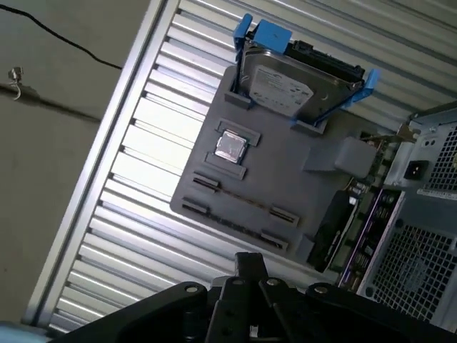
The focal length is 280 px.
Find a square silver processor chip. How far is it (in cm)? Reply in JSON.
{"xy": [230, 146], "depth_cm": 35.8}
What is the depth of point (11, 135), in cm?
118.9
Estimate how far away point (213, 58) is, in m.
0.38
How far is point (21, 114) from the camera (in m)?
1.19
